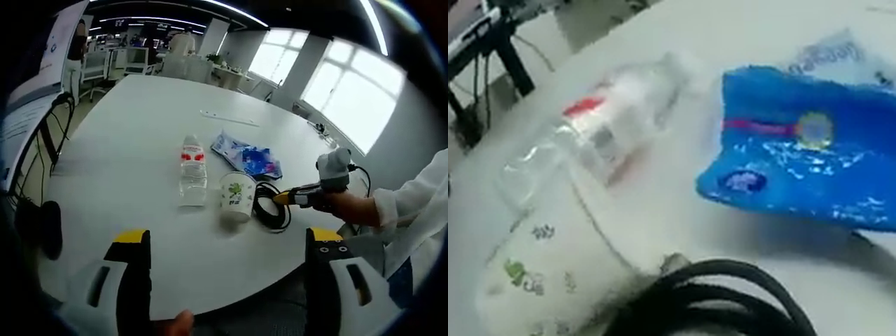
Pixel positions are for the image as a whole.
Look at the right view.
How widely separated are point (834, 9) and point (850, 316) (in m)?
0.368

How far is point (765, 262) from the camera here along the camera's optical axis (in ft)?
0.502

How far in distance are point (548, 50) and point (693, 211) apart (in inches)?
76.17

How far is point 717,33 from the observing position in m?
0.409

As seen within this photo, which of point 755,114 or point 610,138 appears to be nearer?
point 755,114

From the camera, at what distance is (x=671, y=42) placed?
0.444 m

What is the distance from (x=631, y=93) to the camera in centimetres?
24.2

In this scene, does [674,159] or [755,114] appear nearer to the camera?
[755,114]

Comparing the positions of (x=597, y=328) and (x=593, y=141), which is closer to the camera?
(x=597, y=328)

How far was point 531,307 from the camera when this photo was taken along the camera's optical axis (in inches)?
5.36

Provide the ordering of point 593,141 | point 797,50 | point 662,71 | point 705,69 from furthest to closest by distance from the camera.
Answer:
point 705,69 → point 797,50 → point 662,71 → point 593,141

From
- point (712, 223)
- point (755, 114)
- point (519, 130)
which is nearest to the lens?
point (755, 114)

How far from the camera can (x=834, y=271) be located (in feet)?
0.441

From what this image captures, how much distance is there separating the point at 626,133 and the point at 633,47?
0.293 m

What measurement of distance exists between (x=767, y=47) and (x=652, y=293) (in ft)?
0.865

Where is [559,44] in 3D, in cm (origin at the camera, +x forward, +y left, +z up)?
(189.2, 67.1, 68.6)

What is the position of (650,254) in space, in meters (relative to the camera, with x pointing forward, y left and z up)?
(0.147, 0.010, -0.034)

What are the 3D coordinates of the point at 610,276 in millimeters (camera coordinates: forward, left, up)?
(141, 26, -41)

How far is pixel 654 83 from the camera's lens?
0.256 meters

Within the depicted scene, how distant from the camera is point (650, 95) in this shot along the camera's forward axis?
253 mm

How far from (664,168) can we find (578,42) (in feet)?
14.374

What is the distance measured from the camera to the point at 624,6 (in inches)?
173.29

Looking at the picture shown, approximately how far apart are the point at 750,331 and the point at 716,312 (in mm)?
17
